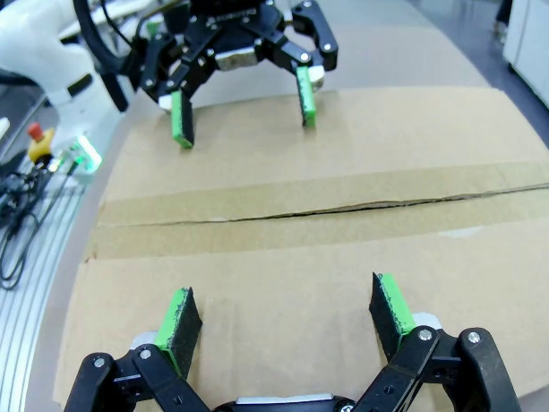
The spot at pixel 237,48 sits 238 millimetres from the camera.
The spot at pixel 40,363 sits 219 millimetres from the camera.
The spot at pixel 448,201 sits 174 millimetres from the camera.
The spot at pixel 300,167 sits 205 millimetres from the camera.
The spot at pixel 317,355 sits 129 millimetres from the camera.
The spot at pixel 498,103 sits 254 millimetres from the camera.
